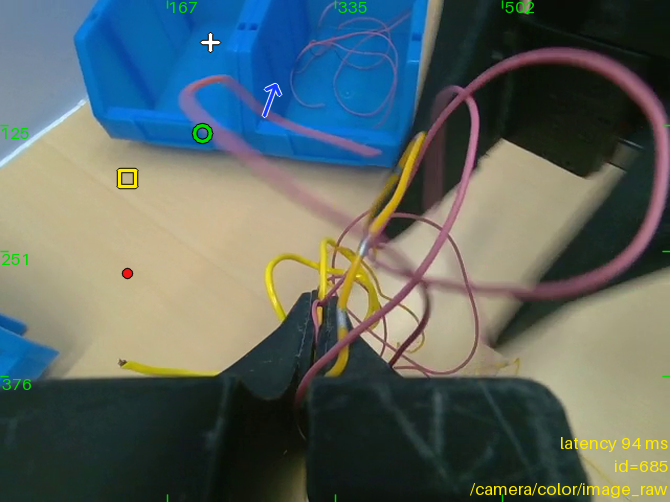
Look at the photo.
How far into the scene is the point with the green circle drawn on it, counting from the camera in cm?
about 39.4 cm
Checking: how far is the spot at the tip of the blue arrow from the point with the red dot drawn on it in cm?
about 23.4 cm
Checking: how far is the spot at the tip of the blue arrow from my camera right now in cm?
about 41.3 cm
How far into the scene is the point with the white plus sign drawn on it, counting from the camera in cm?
about 51.0 cm
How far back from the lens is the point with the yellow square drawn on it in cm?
about 42.8 cm
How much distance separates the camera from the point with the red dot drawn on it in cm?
about 38.0 cm
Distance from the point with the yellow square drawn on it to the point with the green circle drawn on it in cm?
about 10.4 cm
